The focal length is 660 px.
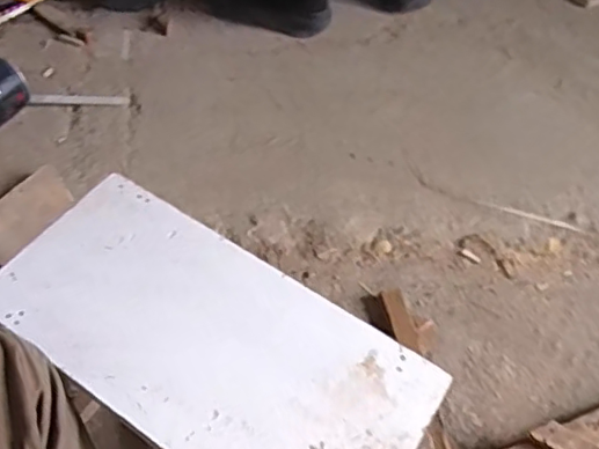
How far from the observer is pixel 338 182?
43.35 inches

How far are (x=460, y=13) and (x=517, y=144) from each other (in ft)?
1.293

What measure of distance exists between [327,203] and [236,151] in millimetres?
189

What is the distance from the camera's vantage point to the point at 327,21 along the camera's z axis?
1.361m

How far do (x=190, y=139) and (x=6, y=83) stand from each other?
326mm

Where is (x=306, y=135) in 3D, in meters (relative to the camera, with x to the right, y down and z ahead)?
(0.010, -0.156, 1.179)

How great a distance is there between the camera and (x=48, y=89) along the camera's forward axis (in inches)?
48.63

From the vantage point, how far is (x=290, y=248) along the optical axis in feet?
3.404

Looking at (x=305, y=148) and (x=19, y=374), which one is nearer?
(x=19, y=374)

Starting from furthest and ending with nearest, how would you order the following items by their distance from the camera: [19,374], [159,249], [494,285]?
[494,285] > [159,249] > [19,374]

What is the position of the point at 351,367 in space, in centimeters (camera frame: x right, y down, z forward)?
(4.7, 13.5, 64.1)

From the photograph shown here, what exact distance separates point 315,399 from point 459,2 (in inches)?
43.56

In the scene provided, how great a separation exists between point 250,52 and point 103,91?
30.6cm

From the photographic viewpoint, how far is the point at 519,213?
3.629ft

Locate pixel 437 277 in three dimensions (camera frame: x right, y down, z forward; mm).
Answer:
(205, 80, 1055)

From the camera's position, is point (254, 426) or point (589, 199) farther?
point (589, 199)

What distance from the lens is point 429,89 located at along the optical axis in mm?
1271

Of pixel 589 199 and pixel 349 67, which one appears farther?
pixel 349 67

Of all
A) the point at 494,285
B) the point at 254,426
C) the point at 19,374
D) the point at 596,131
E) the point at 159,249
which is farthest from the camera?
the point at 596,131

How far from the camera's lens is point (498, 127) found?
121.8cm

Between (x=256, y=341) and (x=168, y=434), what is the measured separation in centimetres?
12.4

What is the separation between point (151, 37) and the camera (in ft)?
4.275

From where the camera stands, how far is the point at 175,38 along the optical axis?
131.7 centimetres
